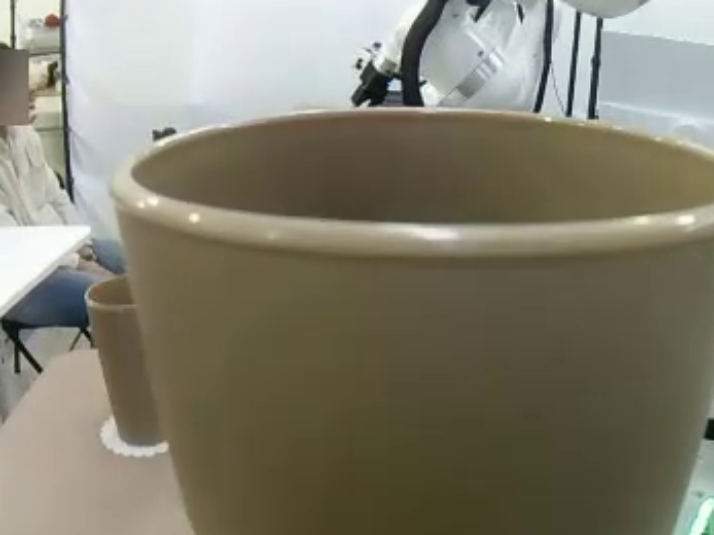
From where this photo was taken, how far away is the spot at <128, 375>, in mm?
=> about 695 mm
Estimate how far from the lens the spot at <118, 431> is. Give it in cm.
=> about 73.5 cm
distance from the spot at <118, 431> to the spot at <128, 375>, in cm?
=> about 8.0 cm
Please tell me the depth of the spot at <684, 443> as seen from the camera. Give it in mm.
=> about 74 mm
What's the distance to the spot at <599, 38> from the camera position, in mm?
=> about 1996 mm
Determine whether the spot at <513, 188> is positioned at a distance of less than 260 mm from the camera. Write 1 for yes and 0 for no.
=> 1
